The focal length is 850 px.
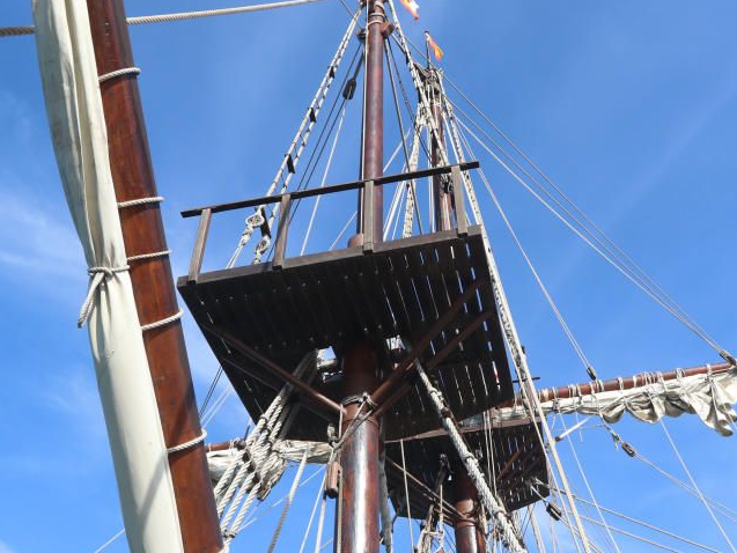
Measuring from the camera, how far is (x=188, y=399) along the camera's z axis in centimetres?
492

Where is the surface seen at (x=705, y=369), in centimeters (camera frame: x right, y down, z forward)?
(694, 193, 1696)

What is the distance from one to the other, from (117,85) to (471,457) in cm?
519

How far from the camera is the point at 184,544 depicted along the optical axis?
15.6ft

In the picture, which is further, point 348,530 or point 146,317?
point 348,530

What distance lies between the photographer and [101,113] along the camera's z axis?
15.1 ft

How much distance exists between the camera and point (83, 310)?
4.52 meters

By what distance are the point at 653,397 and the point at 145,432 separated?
14.7 metres

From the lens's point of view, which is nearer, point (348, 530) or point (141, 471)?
point (141, 471)

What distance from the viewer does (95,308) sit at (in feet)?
15.1

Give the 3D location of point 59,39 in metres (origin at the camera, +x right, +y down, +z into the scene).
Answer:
(-1.59, -1.22, 4.52)

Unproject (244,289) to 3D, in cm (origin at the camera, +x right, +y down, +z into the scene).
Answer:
(-124, 13, 867)

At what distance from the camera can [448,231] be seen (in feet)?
25.9

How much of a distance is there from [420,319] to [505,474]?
303 inches

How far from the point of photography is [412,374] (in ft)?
30.1

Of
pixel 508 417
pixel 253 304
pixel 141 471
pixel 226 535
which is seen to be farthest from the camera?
pixel 508 417

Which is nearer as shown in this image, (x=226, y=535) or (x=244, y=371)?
(x=226, y=535)

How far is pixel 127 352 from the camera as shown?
4527 mm

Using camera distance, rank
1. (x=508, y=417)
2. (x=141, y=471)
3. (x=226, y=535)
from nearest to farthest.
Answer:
(x=141, y=471) < (x=226, y=535) < (x=508, y=417)

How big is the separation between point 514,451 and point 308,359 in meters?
7.27

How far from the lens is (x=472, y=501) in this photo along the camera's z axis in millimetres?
16754

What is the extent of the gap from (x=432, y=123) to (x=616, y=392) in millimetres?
7684

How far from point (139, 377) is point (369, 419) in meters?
4.40
